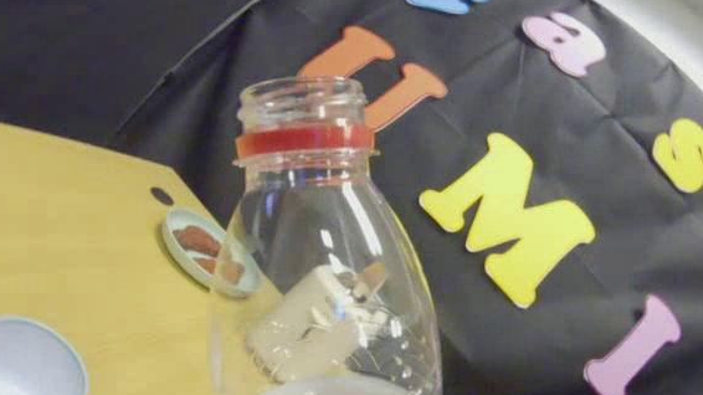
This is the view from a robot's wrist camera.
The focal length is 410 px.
Compared with pixel column 493, row 353, is pixel column 134, row 385 closer to the camera?
(A) No (B) Yes
(B)
Checking: how far is pixel column 108, row 280 from my camera right now?
(A) 35.3 inches (B) 16.6 inches (C) 7.8 inches
(B)
How far does pixel column 165, row 16 lie from the point of view of this shot?
(A) 18.2 inches (B) 9.4 inches (C) 67.4 inches (D) 35.0 inches
(D)
I'd like to know the distance between pixel column 607, row 63 and pixel column 273, row 27.
(A) 37.4 inches (B) 65.8 inches
(A)
What's the camera depth reading for pixel column 273, row 27?
(A) 41.7 inches (B) 11.4 inches (C) 21.8 inches (D) 79.7 inches
(A)
what depth is pixel column 559, row 49 at
(A) 39.3 inches (B) 62.5 inches
(A)
Tell me how far it is between pixel column 108, row 280 and pixel column 559, row 49.
(A) 14.0 inches (B) 48.3 inches (C) 26.0 inches
(B)
